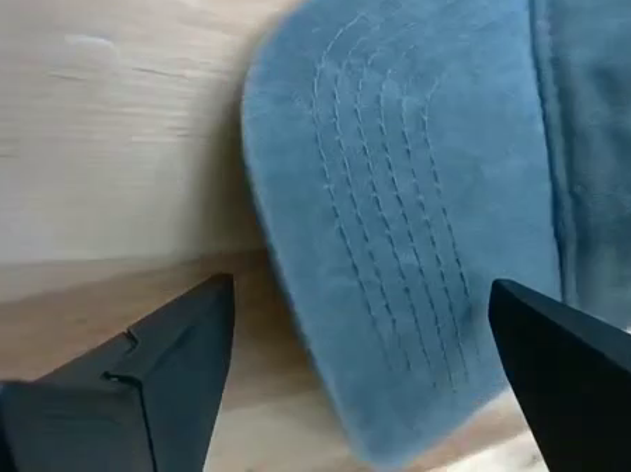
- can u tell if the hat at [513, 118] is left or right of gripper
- right
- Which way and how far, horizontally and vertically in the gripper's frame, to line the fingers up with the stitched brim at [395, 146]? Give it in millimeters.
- right 3 mm / up 36 mm
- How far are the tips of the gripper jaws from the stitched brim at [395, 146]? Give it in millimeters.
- around 37 mm
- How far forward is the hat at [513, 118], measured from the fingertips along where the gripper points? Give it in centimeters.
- around 2.1 cm
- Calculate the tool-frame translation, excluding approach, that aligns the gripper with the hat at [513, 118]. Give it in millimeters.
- right 34 mm / up 41 mm
